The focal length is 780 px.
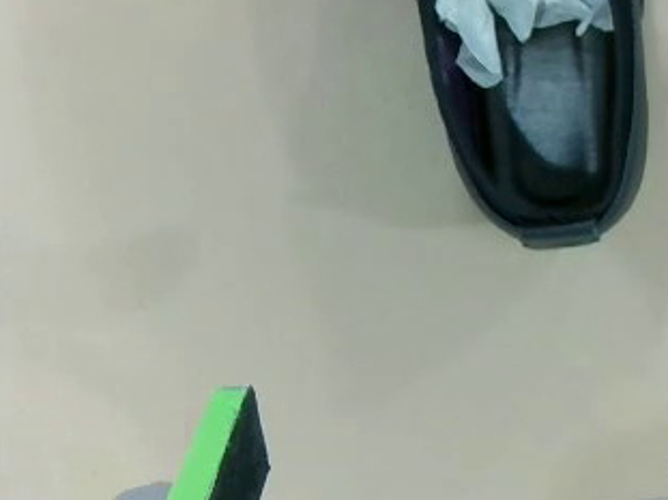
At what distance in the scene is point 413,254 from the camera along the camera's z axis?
358 millimetres

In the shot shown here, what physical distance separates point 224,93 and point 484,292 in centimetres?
15.2

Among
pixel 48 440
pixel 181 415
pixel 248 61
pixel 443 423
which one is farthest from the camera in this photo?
pixel 48 440

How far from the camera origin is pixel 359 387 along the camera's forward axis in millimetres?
386

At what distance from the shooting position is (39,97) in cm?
38.8

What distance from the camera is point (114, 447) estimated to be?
441 millimetres

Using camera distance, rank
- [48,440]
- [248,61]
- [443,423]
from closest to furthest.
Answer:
[248,61]
[443,423]
[48,440]

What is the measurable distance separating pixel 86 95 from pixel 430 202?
0.181m

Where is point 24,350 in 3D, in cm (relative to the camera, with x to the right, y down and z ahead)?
(-18.4, 6.2, 43.9)

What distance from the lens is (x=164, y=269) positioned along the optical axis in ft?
1.299

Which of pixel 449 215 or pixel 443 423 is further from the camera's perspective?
pixel 443 423

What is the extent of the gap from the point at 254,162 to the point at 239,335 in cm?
9.0

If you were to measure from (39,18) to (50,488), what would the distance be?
0.286 metres

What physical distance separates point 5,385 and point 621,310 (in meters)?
0.357

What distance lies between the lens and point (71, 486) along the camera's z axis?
46.2 centimetres

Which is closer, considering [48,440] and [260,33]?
[260,33]

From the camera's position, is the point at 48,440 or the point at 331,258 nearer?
the point at 331,258

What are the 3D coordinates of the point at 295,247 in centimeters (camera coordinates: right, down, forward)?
(-1.9, -0.1, 37.3)

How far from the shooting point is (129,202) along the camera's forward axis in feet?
1.281

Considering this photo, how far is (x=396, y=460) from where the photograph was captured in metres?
0.393

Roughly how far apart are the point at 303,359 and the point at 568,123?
197 millimetres

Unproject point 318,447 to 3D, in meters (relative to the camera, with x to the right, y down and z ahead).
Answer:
(-0.010, 0.103, 0.403)

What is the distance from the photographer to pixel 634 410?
1.156 feet
